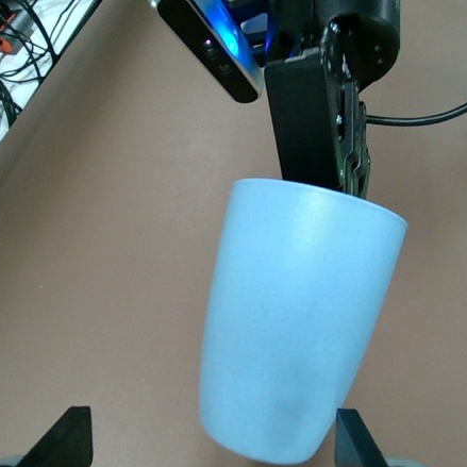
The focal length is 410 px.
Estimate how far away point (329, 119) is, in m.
0.181
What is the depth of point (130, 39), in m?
0.812
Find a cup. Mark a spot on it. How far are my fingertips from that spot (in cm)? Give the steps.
Where the fingertips would meet: pixel (215, 415), depth ≈ 16.4 cm
Cup: pixel (307, 254), depth ≈ 15.3 cm
Ahead = object depth - fingertip depth = 15.3 - 16.4 = -1.1 cm
Right of the fingertips ≈ 3.5 cm
Down from the fingertips ≈ -6.4 cm
Straight-line distance = √(ahead² + right² + down²) = √((-1.1)² + 3.5² + (-6.4)²) = 7.4 cm
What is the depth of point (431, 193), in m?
0.707
